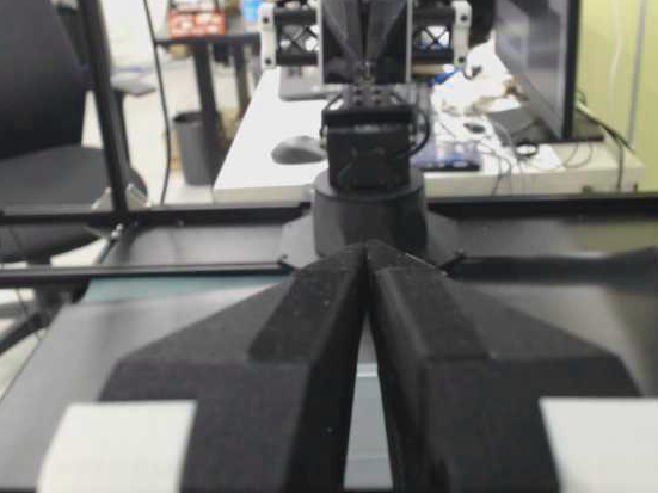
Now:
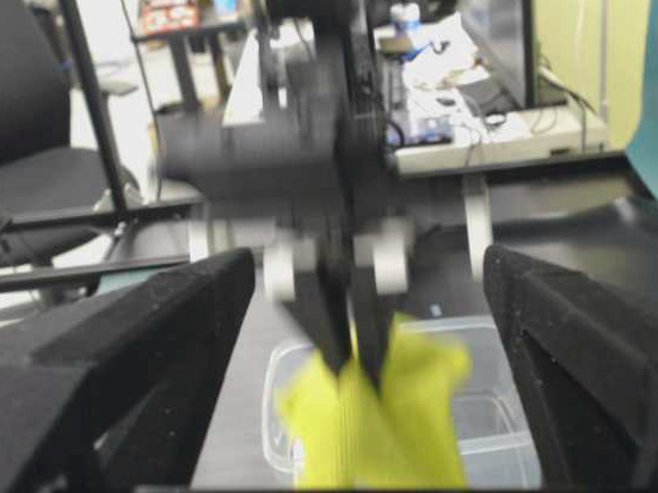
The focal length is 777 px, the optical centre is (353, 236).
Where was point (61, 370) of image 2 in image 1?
on the gripper
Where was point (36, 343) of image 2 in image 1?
on the gripper
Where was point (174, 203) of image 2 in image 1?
[179, 208]
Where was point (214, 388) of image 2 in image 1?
on the gripper
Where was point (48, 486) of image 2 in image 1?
on the gripper
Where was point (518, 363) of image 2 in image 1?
on the gripper
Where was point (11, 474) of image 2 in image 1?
on the gripper
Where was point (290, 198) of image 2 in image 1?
moved
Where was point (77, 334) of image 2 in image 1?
on the gripper
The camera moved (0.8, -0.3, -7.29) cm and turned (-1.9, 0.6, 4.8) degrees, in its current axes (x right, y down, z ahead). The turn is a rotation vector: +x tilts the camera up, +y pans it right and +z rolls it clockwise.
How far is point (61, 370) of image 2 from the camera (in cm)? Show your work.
In image 1: it moves with the camera, so can't triangulate
Depth by eye ≈ 8.5 cm
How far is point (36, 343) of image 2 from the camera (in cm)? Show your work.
In image 1: it moves with the camera, so can't triangulate
Depth by eye ≈ 9.3 cm
